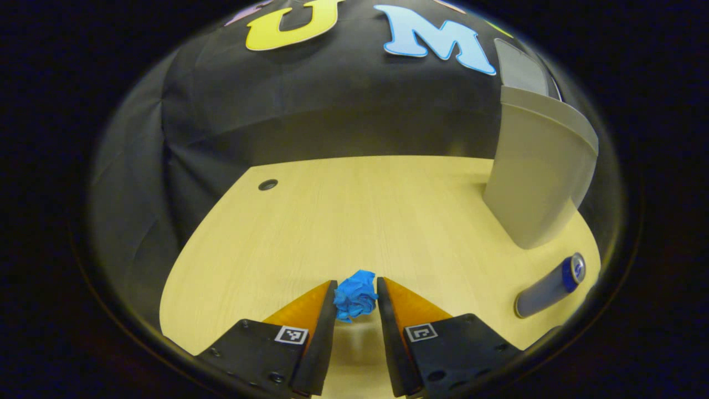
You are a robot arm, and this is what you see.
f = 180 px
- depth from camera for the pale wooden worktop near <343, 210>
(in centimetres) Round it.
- about 33 centimetres
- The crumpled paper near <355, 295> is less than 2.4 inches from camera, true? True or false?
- false
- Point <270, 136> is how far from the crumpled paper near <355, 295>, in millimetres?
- about 543 millimetres
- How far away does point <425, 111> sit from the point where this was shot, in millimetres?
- about 396 millimetres
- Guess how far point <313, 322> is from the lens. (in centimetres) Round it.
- about 7 centimetres
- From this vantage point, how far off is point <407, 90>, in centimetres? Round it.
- about 37 centimetres
